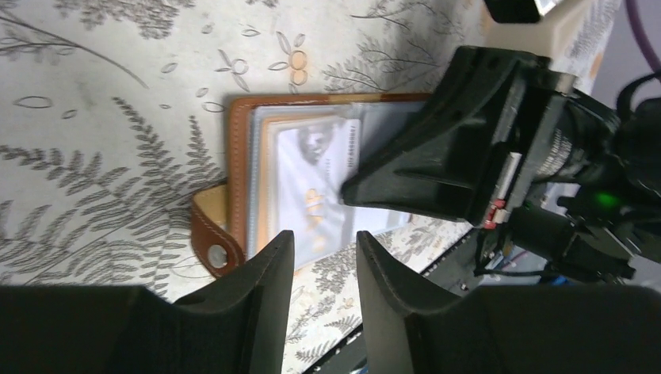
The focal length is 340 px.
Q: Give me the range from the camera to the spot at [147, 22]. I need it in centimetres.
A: About 12.0 centimetres from the camera.
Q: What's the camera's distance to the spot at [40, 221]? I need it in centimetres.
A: Estimated at 11.9 centimetres.
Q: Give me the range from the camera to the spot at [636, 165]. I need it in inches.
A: Its depth is about 7.7 inches.
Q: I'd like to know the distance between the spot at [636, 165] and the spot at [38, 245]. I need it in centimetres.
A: Roughly 29.4 centimetres.
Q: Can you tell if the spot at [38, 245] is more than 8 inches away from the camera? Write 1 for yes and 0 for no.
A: 0
